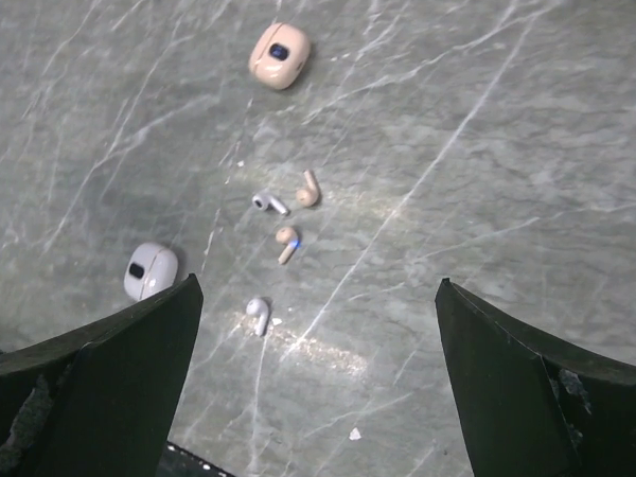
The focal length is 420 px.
how much further is the spot at <301, 395> than the spot at <75, 353> from the cam
(a) 3.4 cm (b) 12.8 cm (c) 6.6 cm (d) 25.1 cm
d
20 cm — is the shut white case at <151, 270> closer than that to the camera?
(a) No (b) Yes
a
What depth would a depth sensor at the camera report for the shut beige case at <279, 55>?
(a) 23.9 cm (b) 50.0 cm (c) 34.6 cm (d) 16.6 cm
c
I need to know: is the spot at <235, 370> nearer the camera than the spot at <18, 265> is?
(a) No (b) Yes
b
Of the spot at <451, 242> and the spot at <189, 266>, which is a longer way from the camera?
(a) the spot at <189, 266> (b) the spot at <451, 242>
a
How far back from the lens is the spot at <317, 156>?
(a) 52.4 cm (b) 35.0 cm
b
